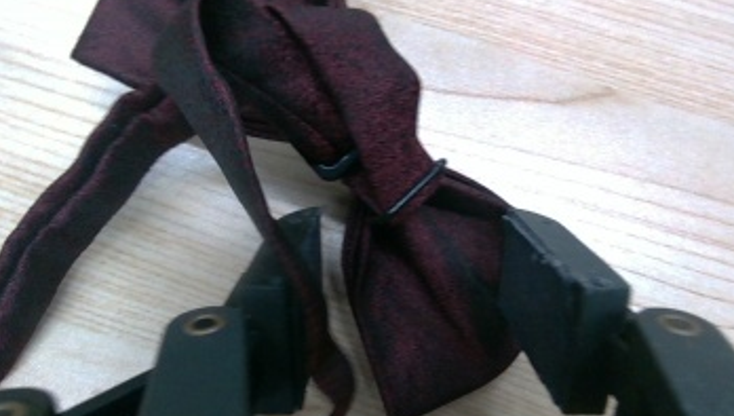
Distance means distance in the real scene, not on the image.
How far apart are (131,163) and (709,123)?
143mm

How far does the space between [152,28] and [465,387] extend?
0.329ft

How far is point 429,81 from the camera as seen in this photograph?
115 mm

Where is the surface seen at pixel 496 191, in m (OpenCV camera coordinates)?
(0.032, -0.004, 0.112)

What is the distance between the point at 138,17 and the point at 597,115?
4.29 inches

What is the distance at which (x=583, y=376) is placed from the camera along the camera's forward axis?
6.9 centimetres

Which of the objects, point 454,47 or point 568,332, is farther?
point 454,47

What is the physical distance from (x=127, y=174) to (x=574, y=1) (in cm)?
11.9

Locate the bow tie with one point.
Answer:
(395,193)

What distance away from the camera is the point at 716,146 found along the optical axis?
115 mm

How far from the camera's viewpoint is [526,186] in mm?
113

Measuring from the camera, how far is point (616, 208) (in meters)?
0.113

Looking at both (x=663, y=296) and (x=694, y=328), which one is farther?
(x=663, y=296)

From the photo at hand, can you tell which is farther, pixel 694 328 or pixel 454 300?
pixel 454 300

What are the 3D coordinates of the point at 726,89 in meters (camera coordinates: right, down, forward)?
(0.093, -0.031, 0.117)

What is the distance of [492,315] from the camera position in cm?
9.1

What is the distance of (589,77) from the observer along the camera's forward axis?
11.6 centimetres

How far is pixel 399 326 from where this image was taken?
3.53 inches
